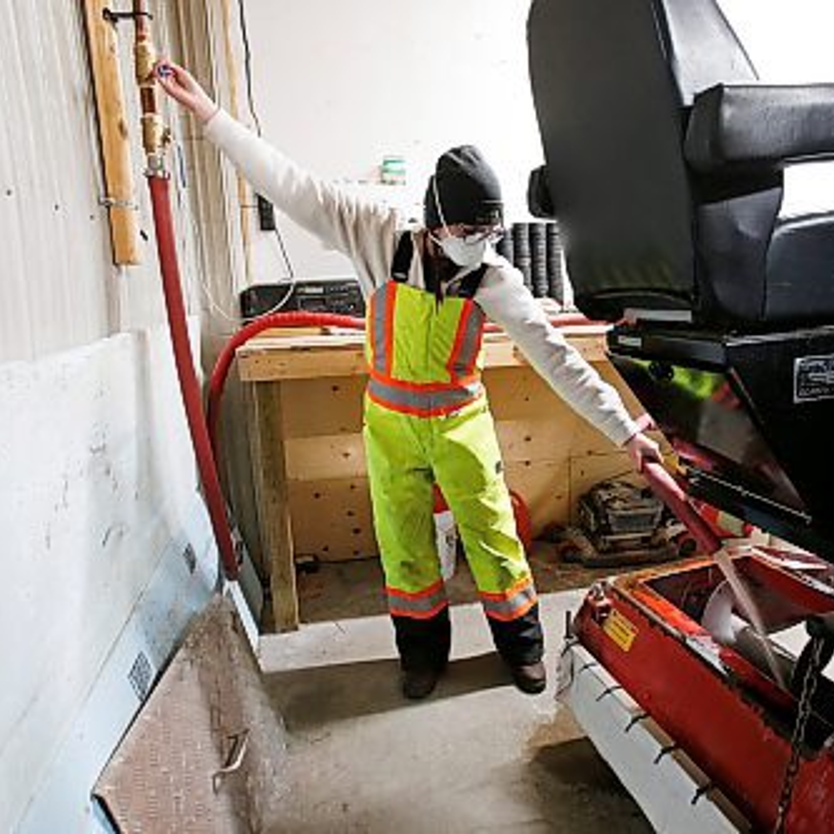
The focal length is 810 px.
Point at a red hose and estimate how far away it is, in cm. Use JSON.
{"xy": [189, 374], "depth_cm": 233.4}
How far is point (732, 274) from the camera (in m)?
1.586
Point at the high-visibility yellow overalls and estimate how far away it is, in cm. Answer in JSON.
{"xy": [444, 454], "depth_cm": 255.9}
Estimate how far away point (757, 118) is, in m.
1.441
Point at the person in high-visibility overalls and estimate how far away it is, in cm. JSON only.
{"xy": [432, 384], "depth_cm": 252.5}
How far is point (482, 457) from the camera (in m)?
2.605
